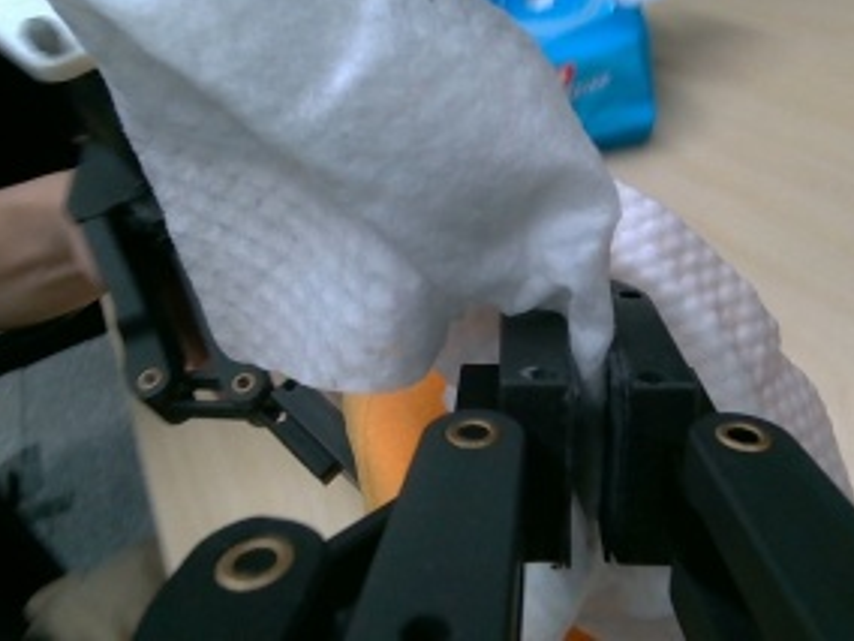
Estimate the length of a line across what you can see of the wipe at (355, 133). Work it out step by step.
Physical size ≈ 5.5 cm
Edge pixels: (173, 232), (530, 39)
Apparent size = √((530 - 173)² + (232 - 39)²) = 406 px
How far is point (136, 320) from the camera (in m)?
0.167
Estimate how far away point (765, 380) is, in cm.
11.6
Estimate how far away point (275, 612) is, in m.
0.048
